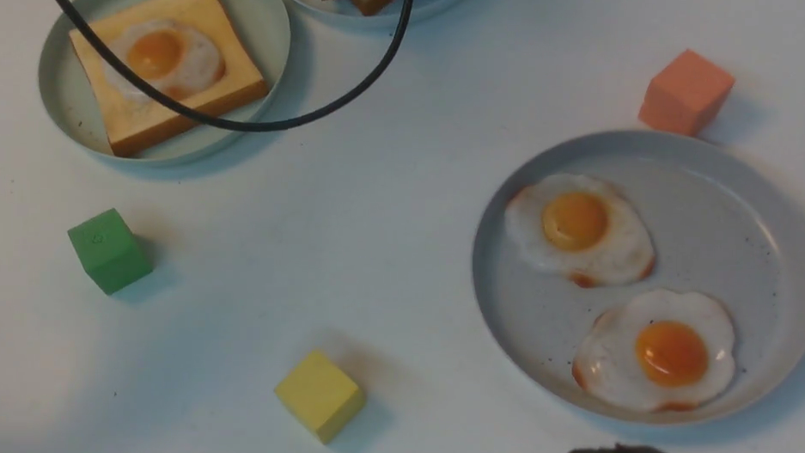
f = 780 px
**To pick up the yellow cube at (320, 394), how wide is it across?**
About 4.3 cm

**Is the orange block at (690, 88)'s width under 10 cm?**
Yes

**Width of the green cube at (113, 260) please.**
About 3.7 cm

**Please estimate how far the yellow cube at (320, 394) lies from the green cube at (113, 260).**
About 16.1 cm

